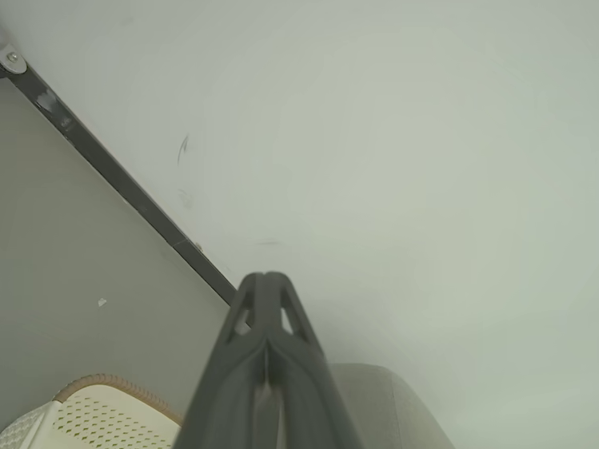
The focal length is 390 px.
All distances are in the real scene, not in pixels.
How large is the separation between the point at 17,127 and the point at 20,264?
0.234 metres

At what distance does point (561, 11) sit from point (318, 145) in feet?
1.239

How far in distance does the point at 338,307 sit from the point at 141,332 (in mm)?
434

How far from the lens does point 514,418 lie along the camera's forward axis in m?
1.108

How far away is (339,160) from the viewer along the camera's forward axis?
0.681m

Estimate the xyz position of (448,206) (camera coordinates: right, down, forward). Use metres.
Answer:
(0.268, -0.033, 0.723)

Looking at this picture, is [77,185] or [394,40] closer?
[394,40]

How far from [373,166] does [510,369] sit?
671 millimetres

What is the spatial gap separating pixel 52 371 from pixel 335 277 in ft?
1.774

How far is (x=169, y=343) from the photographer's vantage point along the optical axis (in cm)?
68.2

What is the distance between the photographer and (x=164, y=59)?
1.945 ft

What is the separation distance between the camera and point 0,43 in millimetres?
528

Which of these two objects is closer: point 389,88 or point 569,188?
point 389,88

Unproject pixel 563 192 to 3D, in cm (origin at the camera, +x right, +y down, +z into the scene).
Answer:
(45.4, -5.5, 69.3)

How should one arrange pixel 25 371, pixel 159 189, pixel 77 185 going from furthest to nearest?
1. pixel 159 189
2. pixel 77 185
3. pixel 25 371

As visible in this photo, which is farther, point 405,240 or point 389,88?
point 405,240

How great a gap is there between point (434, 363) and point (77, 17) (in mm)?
1031

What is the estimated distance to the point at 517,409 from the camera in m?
1.080

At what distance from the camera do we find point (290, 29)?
0.566 meters

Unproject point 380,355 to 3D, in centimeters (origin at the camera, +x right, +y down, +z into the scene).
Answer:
(20.0, 32.4, 98.0)

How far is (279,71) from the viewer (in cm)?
60.0

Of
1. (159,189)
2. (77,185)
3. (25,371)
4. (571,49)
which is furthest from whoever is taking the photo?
(159,189)

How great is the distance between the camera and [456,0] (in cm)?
53.8
